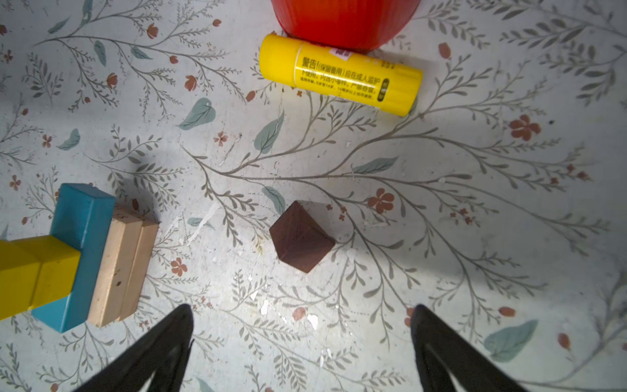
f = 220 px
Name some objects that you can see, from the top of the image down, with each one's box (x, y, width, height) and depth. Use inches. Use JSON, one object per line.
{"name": "red bowl", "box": [272, 0, 148, 53], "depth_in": 4.9}
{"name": "yellow glue stick", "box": [259, 34, 164, 82], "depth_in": 4.8}
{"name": "blue block", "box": [32, 184, 83, 148], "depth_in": 5.5}
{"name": "light wooden block", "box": [88, 206, 55, 121], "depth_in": 6.1}
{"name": "light wooden block", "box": [118, 220, 41, 101], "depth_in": 6.8}
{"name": "yellow block", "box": [12, 235, 68, 74], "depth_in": 5.1}

